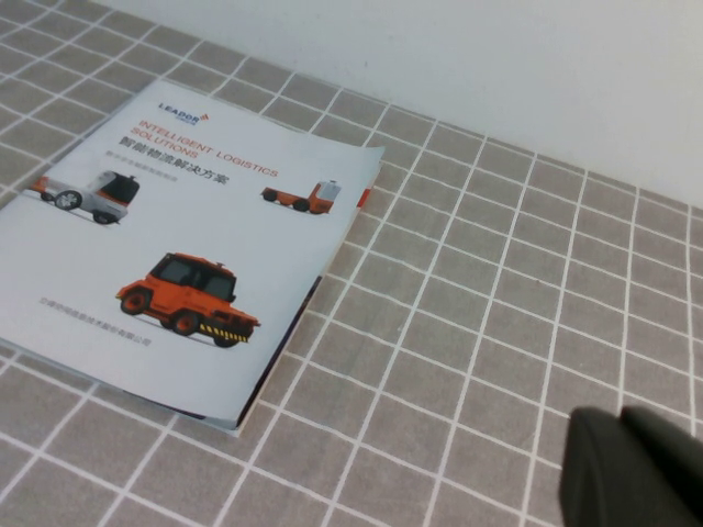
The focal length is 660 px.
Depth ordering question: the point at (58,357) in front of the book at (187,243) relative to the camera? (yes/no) Yes.
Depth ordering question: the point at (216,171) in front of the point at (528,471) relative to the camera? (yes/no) No.
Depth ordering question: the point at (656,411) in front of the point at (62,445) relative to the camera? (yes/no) No.
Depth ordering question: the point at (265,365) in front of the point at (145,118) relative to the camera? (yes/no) Yes.
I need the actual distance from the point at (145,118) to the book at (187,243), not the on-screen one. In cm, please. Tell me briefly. 14.3cm or so.
